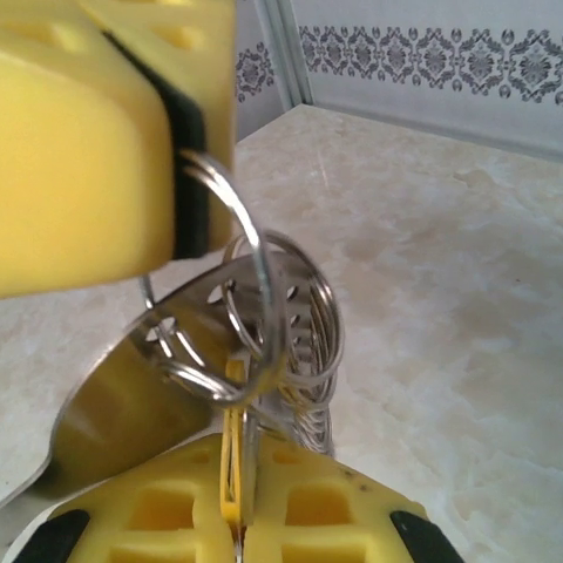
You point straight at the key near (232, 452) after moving 0.2 cm to the left and 1.9 cm up.
